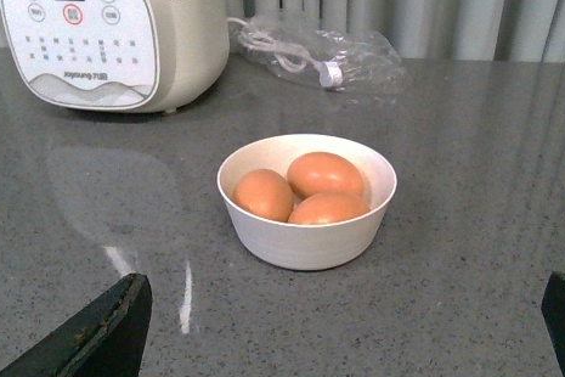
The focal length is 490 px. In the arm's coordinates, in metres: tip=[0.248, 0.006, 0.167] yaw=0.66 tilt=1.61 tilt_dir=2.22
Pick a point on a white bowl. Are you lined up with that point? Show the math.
White bowl: at (291, 246)
Going straight down, the gripper lands: below the picture
Offset right in the picture: about -0.014 m
Offset up in the picture: about 0.159 m
Picture right, in the arm's axes = (cos(yaw), sin(yaw)) = (cos(0.66), sin(0.66)) = (0.790, 0.613)
Picture up, in the arm's axes = (-sin(yaw), cos(yaw)) = (-0.613, 0.790)
Move = offset right * picture right + offset up * picture up = -0.014 * (0.790, 0.613) + 0.159 * (-0.613, 0.790) = (-0.109, 0.117) m
New position = tip + move = (0.248, 0.006) + (-0.109, 0.117) = (0.139, 0.123) m
Length of the move = sqrt((-0.109)^2 + 0.117^2) = 0.160 m
Lined up (within 0.02 m)? 0.160 >= 0.02, so no
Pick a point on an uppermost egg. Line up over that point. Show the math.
Uppermost egg: at (315, 173)
Going straight down, the gripper lands: below the picture
Offset right in the picture: about 0.002 m
Offset up in the picture: about 0.231 m
Picture right, in the arm's axes = (cos(yaw), sin(yaw)) = (cos(0.66), sin(0.66)) = (0.790, 0.613)
Picture up, in the arm's axes = (-sin(yaw), cos(yaw)) = (-0.613, 0.790)
Move = offset right * picture right + offset up * picture up = 0.002 * (0.790, 0.613) + 0.231 * (-0.613, 0.790) = (-0.140, 0.184) m
New position = tip + move = (0.248, 0.006) + (-0.140, 0.184) = (0.108, 0.190) m
Length of the move = sqrt((-0.140)^2 + 0.184^2) = 0.231 m
Lined up to begin with (within 0.02 m)? 0.231 >= 0.02, so no
